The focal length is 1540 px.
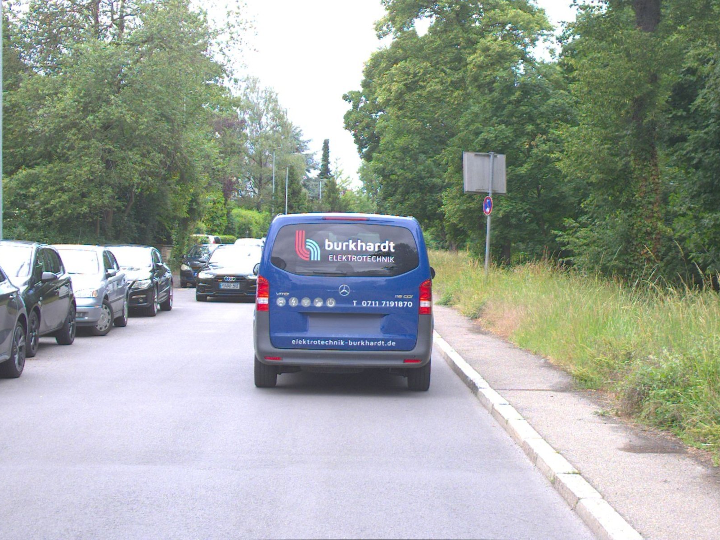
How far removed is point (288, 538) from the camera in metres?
8.03

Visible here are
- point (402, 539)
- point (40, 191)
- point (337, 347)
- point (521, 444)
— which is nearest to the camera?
point (402, 539)

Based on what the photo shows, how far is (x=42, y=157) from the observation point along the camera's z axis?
51865 mm

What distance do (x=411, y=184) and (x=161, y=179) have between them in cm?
2722

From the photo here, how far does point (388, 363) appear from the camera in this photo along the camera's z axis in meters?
15.0

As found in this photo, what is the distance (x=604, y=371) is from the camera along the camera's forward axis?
16.5 meters

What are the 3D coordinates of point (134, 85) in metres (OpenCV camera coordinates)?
(-7.88, -6.41, 53.94)

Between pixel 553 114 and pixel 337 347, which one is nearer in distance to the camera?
pixel 337 347

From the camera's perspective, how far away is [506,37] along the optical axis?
56.6m

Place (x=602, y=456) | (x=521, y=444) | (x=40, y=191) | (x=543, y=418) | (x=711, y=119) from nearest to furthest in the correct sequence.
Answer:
(x=602, y=456) < (x=521, y=444) < (x=543, y=418) < (x=711, y=119) < (x=40, y=191)

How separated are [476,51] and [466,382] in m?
41.2

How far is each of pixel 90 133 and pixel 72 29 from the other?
5901 millimetres

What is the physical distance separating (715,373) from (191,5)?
40477 millimetres

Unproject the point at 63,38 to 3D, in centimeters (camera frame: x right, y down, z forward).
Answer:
(-1021, -791, 5315)

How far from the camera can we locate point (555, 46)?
58.1m

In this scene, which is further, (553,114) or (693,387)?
(553,114)

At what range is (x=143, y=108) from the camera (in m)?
51.0

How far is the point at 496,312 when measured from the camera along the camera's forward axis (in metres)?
28.1

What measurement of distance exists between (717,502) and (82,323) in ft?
47.2

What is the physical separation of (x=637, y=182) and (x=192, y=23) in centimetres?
2639

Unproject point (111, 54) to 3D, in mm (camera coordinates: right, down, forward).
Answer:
(-7882, -6774, 48894)

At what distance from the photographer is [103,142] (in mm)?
49139

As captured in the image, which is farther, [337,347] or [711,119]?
[711,119]
